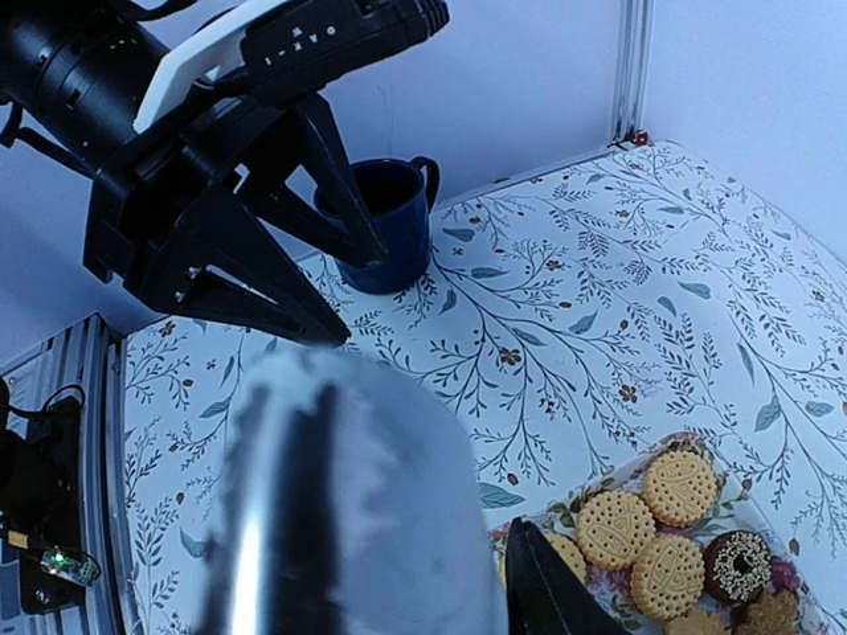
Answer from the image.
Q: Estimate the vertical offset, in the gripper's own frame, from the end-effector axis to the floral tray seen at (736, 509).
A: Down 0.112 m.
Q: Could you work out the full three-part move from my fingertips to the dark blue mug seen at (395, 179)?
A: Left 0.025 m, up 0.033 m and forward 0.323 m.
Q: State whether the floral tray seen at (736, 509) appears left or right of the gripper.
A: Right.
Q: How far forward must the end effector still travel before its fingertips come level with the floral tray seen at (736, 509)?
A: 0.078 m.
